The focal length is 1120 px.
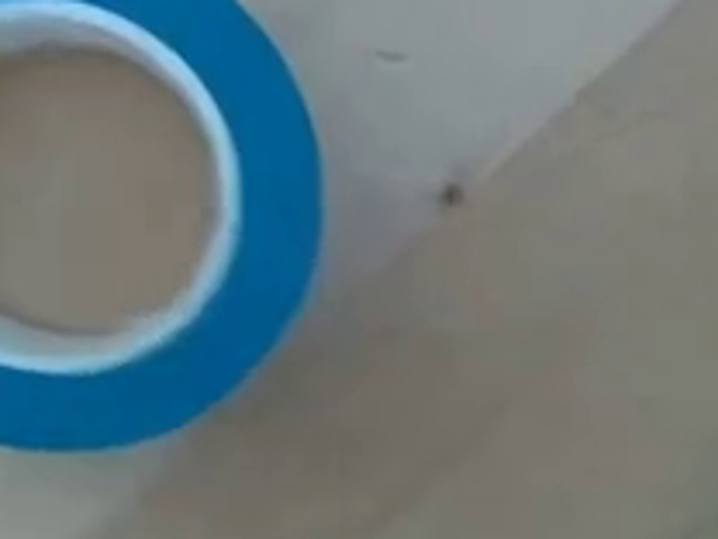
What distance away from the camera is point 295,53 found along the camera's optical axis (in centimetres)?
15.9

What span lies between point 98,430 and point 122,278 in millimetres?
30

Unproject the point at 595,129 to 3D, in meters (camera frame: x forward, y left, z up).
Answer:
(0.164, -0.035, 0.020)

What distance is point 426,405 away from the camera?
0.163 meters

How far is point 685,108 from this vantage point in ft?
0.544

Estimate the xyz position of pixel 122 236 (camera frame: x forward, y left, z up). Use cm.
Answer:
(15.6, 3.2, 0.4)

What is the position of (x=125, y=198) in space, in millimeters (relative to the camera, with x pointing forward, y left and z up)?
(156, 31, 9)

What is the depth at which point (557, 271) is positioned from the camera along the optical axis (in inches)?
6.47

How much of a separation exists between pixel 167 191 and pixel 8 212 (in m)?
0.021

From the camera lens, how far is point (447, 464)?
163 millimetres

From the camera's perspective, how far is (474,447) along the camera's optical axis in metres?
0.164

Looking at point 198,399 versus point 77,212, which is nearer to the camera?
point 198,399

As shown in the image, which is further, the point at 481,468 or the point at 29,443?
the point at 481,468

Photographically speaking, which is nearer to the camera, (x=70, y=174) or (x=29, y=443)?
(x=29, y=443)

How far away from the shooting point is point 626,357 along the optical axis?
166 millimetres

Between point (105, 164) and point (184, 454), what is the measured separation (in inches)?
1.61

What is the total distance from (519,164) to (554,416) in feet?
0.123

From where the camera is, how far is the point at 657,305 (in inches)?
6.56

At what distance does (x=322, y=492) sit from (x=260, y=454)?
0.011 metres

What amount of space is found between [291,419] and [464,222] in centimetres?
3.8

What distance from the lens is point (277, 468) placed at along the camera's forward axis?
16.0cm
